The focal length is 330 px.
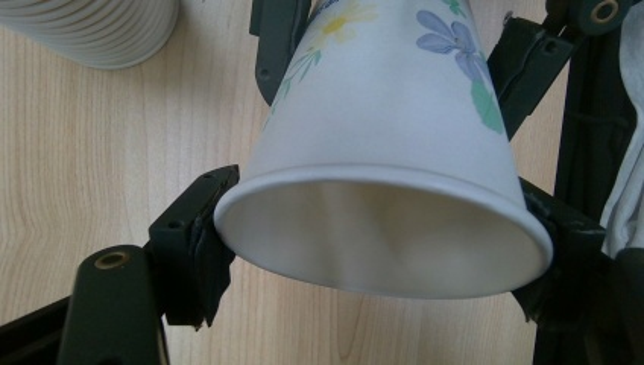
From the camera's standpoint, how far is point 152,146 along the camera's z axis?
0.179 metres

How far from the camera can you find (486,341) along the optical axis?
0.683 ft

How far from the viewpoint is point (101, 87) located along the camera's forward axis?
0.571ft

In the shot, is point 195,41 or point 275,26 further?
point 195,41

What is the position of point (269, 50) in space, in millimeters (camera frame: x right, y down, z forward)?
(-15, -37, 92)

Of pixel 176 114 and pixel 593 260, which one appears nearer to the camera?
pixel 593 260

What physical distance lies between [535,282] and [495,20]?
0.180 metres

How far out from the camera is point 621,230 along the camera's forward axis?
0.204 meters

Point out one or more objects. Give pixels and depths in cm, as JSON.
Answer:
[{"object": "cup", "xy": [380, 114], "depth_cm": 5.2}]

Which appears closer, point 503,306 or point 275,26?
point 275,26

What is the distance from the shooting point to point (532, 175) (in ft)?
0.673

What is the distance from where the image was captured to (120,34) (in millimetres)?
146

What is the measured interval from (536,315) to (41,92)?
0.759ft

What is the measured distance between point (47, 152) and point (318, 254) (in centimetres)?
16.8

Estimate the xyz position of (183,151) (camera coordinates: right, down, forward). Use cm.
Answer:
(-7.6, -1.7, 18.0)

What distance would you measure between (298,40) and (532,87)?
0.210 feet

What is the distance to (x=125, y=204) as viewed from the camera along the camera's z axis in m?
0.179

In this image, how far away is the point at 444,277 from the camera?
8.7 centimetres
